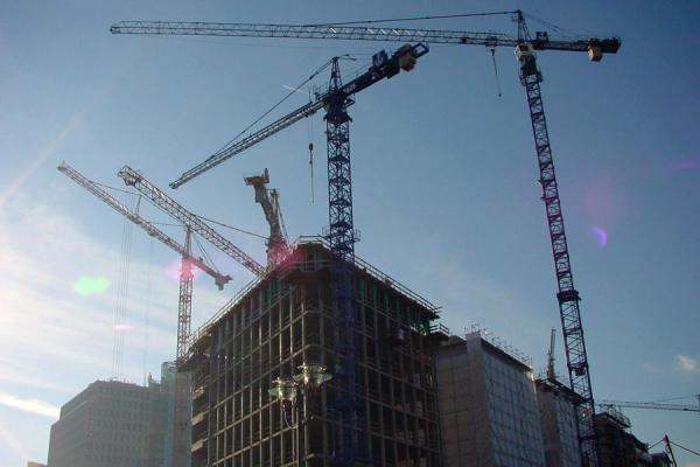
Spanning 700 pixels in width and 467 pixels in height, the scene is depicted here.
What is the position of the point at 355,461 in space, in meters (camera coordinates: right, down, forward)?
(0.51, 22.03, 76.06)

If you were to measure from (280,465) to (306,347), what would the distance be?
1196 centimetres

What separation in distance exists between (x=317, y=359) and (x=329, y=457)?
9808mm

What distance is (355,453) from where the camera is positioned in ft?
248

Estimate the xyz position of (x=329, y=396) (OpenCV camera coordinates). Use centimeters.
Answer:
(-207, 1647, 7969)

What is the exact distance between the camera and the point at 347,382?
78.6 metres

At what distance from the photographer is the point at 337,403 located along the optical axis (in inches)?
3009

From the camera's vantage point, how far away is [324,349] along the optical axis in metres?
79.9

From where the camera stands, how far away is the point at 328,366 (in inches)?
3142

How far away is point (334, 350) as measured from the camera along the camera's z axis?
79.2 meters

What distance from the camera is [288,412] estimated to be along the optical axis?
260 ft

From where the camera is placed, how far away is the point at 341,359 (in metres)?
79.0

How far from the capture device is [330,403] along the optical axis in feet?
259

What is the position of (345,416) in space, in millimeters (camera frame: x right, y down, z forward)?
(-403, 18016, 77688)

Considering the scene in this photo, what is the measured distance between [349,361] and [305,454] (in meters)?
11.2

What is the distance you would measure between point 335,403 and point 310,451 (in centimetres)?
538
